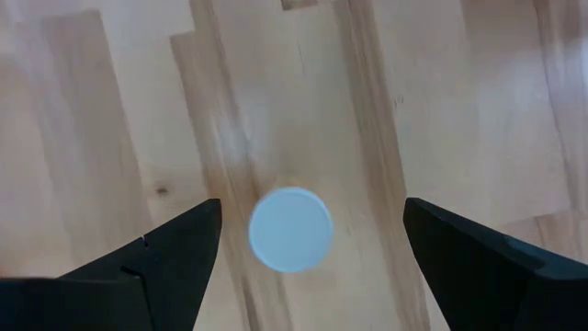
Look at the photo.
Q: Please report the distance between the lens and the white-capped bottle at column 291, row 230. A rough figure will do.
A: Roughly 4in from the viewpoint.
Q: Would a move to the left bring the gripper in line with the white-capped bottle at column 291, row 230?
A: yes
